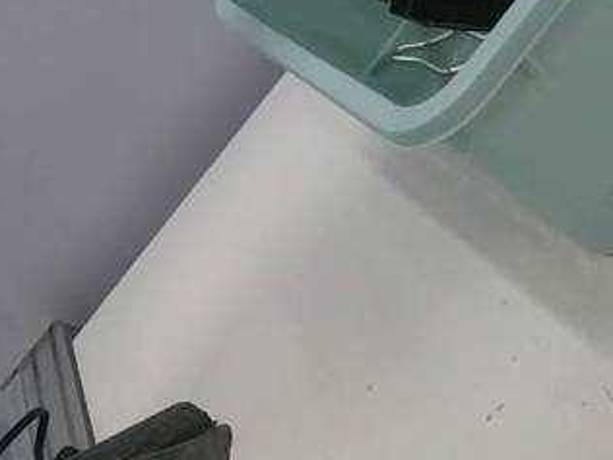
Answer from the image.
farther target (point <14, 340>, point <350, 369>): Point <14, 340>.
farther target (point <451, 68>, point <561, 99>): Point <451, 68>.
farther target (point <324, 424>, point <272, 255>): Point <272, 255>.
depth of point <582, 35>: 30.8 cm.
